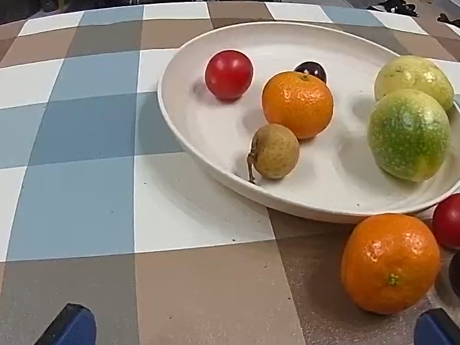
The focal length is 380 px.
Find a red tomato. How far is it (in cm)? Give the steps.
Position in the image: (231, 70)
Edges: (212, 58), (245, 91)
Size in pixels = √((245 - 212)² + (91 - 58)²) = 47 px
True size ≈ 2.9 cm
Distance from the camera = focal length × true size / size in pixels = 380 × 2.9 / 47 = 23.4 cm
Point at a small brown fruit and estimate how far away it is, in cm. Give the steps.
Position in the image: (272, 154)
Edges: (270, 123), (275, 179)
Size in pixels = √((275 - 270)² + (179 - 123)²) = 56 px
True size ≈ 2.8 cm
Distance from the camera = focal length × true size / size in pixels = 380 × 2.8 / 56 = 19.0 cm
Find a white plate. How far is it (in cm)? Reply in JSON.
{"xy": [334, 182], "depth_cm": 20.6}
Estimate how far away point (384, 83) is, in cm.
22.9
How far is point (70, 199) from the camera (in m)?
0.184
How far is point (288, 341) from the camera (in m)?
0.148
